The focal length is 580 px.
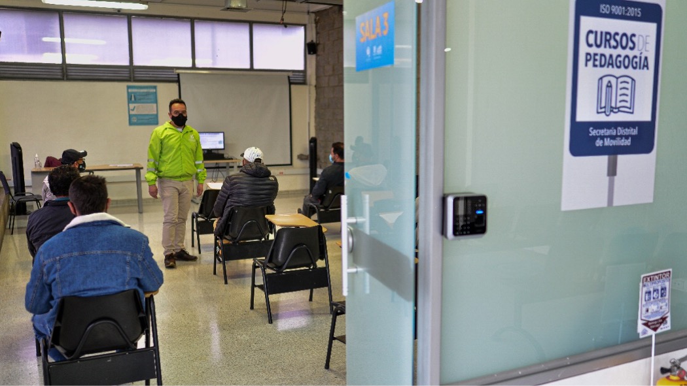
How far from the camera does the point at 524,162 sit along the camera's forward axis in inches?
76.2

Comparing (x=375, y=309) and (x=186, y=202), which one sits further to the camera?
(x=186, y=202)

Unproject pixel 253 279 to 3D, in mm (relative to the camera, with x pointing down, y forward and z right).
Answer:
(645, 4293, -667)

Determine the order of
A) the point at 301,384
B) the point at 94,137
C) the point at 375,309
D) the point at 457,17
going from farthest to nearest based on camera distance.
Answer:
the point at 94,137 → the point at 301,384 → the point at 375,309 → the point at 457,17

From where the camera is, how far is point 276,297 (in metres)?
4.64

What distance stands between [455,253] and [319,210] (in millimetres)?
4538

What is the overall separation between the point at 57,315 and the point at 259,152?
300 centimetres

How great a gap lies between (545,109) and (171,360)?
254 cm

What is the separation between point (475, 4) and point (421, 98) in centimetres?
35

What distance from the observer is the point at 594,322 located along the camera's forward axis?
2188mm

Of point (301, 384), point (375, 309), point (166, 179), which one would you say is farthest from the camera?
point (166, 179)

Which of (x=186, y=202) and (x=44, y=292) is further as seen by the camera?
(x=186, y=202)

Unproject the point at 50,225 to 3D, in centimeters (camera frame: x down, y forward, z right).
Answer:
(18, 330, -167)

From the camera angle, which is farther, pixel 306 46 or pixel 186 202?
pixel 306 46

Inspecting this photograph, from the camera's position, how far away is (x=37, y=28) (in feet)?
29.7

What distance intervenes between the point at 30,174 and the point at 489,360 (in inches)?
355

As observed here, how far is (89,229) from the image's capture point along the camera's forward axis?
2375 mm

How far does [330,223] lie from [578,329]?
15.8 ft

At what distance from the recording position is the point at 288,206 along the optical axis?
9.48 metres

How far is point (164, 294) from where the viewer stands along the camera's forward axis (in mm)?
4656

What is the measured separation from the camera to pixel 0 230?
655 centimetres

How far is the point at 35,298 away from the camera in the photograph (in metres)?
2.34

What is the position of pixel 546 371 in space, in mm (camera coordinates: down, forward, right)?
(643, 2076, 726)
